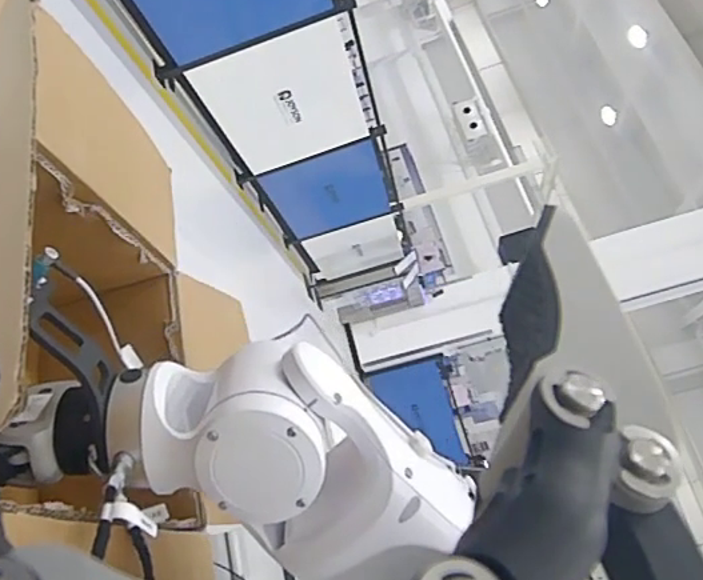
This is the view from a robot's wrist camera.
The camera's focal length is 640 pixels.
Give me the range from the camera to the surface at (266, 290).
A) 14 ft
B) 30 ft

A

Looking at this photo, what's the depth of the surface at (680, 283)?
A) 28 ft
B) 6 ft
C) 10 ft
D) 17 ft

D

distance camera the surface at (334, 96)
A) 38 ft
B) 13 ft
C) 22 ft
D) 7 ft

B

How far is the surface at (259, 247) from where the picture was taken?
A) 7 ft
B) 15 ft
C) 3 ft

B

